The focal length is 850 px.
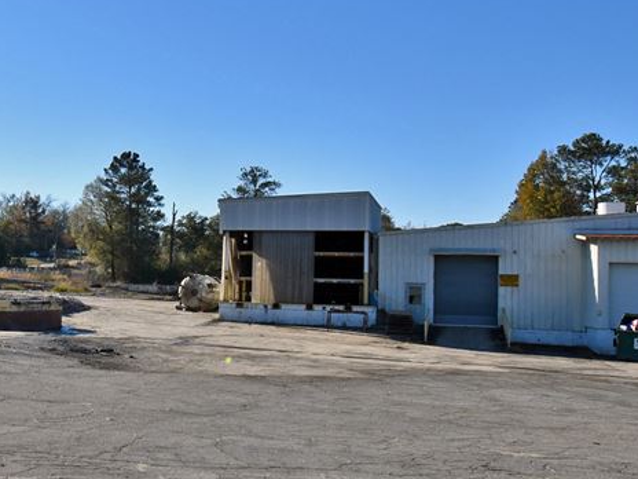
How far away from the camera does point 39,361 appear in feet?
60.6

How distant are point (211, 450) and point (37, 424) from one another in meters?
2.56

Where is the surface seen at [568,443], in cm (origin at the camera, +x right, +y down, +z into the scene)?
(318, 262, 1191)

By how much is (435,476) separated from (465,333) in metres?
25.8

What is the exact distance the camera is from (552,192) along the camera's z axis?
241 feet

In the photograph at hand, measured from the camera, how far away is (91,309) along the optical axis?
4226cm

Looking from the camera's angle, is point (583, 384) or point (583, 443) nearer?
point (583, 443)

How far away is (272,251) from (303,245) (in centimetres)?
157

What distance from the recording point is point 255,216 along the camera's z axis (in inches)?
1648

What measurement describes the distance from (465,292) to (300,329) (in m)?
6.98

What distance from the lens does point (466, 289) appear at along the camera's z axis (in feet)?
119

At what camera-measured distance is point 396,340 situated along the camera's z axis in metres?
33.0

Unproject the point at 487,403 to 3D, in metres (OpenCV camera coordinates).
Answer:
(2.88, 2.84, 15.77)

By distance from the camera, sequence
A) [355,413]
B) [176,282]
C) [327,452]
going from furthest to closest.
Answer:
[176,282] → [355,413] → [327,452]

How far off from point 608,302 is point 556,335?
2555 millimetres

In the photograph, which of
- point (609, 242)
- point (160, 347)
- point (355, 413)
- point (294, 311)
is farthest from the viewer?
point (294, 311)

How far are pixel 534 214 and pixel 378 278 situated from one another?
126 feet

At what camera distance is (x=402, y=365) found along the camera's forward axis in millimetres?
23638

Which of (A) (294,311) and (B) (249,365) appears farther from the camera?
(A) (294,311)

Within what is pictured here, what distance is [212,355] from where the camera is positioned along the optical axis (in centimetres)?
2366

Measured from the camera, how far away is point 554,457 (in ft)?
35.6

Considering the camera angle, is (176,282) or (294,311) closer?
(294,311)

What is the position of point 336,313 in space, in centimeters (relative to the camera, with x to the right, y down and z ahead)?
(66, 316, 3802)
